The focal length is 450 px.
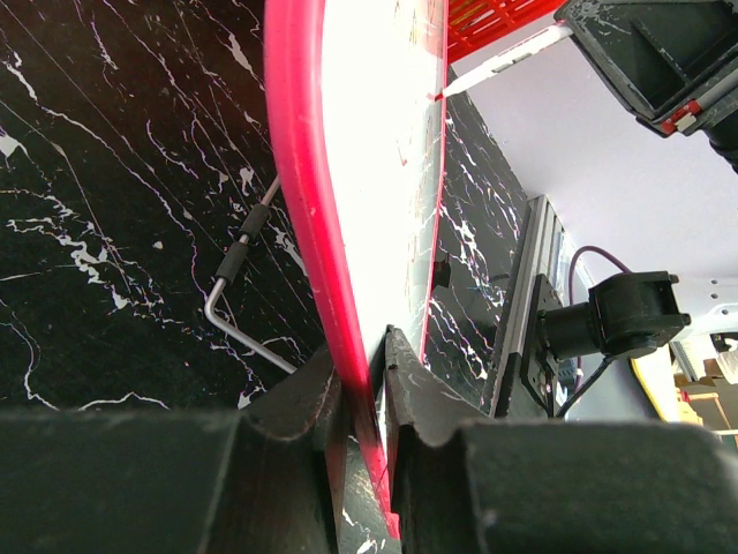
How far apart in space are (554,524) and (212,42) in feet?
1.149

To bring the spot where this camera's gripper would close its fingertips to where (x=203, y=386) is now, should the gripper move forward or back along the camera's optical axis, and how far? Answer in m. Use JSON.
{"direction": "forward", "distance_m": 0.079}

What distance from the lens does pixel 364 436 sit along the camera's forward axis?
0.116 metres

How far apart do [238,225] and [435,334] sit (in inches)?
8.05

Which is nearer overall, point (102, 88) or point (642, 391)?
point (102, 88)

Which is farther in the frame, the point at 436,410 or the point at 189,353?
the point at 189,353

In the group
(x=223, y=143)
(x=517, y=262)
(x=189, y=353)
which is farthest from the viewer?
(x=517, y=262)

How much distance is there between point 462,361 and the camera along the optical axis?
1.382 ft

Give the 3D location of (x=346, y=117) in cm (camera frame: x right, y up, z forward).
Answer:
(-0.5, 3.5, 9.5)

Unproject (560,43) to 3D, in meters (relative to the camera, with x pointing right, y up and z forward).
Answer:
(0.264, 0.330, 0.618)

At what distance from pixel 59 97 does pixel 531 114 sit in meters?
0.643

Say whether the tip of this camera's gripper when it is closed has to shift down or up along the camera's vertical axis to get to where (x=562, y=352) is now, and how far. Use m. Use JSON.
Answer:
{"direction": "down", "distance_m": 0.068}

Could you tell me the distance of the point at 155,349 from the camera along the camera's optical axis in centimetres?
21.6

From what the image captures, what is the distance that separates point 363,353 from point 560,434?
68mm

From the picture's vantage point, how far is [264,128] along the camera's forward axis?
0.318 meters

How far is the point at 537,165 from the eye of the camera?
2.434 ft

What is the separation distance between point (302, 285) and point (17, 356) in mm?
158

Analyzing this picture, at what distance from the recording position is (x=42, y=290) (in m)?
0.189

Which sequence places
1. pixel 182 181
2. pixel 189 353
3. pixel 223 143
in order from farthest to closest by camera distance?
pixel 223 143
pixel 182 181
pixel 189 353

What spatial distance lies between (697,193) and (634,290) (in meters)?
0.347

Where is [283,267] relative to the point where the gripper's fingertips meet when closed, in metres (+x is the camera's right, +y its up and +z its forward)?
(-0.055, 0.028, 0.143)

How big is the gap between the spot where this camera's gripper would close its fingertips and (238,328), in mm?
127

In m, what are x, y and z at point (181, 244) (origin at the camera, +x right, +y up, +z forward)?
(-0.103, 0.020, 0.244)

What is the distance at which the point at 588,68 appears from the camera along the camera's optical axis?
0.627 metres

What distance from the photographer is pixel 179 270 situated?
0.780 ft

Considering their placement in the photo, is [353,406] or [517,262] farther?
[517,262]

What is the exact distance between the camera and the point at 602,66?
0.261 meters
